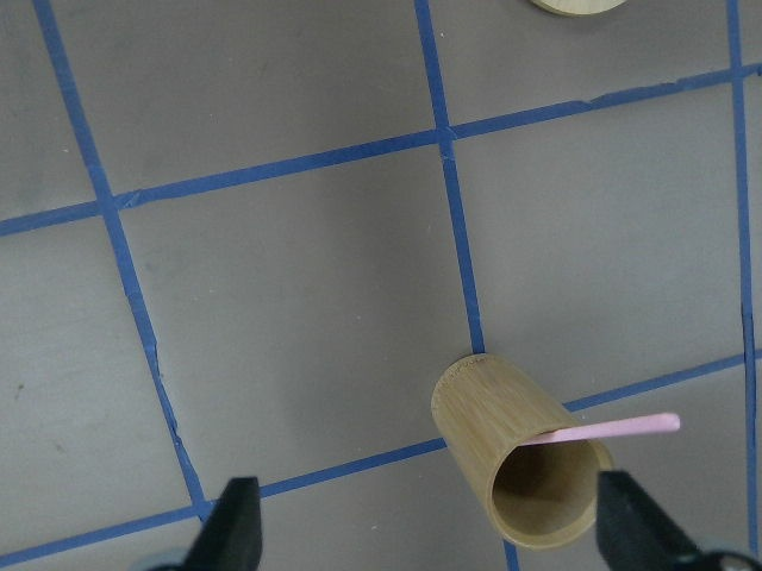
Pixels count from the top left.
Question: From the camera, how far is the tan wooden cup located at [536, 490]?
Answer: 0.381 meters.

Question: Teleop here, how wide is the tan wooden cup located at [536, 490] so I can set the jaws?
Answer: 0.076 meters.

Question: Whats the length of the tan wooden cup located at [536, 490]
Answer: 0.143 meters.

